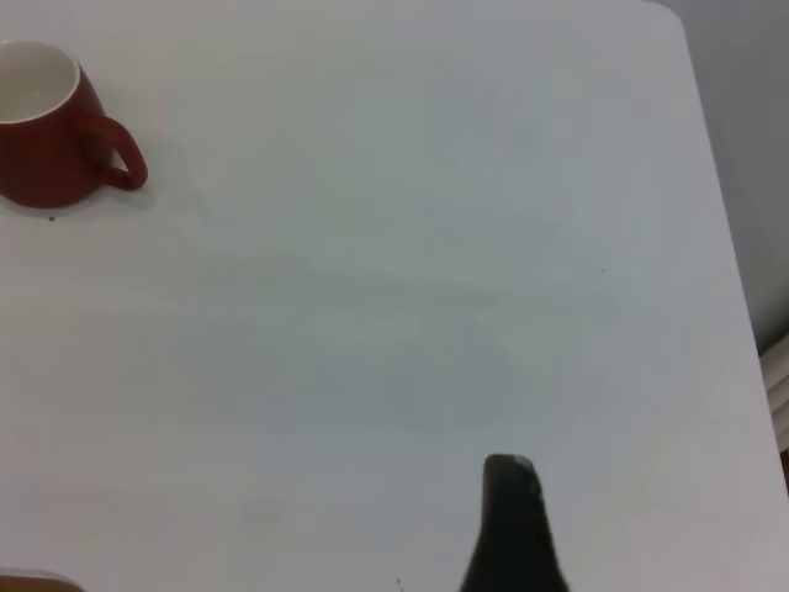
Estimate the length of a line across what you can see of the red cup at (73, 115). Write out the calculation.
True size: about 10.3 cm
Edges: (73, 57), (73, 202)
Size in pixels = 202 - 57 = 145 px
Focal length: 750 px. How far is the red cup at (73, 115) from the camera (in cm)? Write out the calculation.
Depth = focal length * true size / size in pixels = 750 * 10.3 / 145 = 53.3 cm
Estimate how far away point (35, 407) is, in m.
0.480
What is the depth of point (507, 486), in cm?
11.1
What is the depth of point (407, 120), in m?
0.625
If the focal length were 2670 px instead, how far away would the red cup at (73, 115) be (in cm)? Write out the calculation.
Depth = focal length * true size / size in pixels = 2670 * 10.3 / 145 = 189.7 cm
